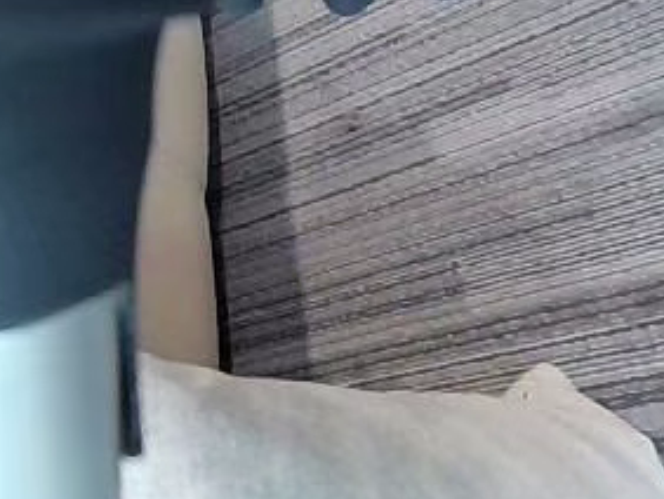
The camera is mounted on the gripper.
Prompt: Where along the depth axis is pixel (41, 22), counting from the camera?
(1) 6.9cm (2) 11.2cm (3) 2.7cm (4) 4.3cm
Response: 4

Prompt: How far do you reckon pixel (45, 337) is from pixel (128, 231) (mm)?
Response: 11mm

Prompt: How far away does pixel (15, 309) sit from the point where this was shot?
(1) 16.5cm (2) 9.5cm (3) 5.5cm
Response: 3

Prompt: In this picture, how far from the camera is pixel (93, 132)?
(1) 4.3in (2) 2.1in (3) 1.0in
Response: 2

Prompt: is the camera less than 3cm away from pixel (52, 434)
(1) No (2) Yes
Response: 1

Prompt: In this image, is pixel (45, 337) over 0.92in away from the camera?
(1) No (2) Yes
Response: 2

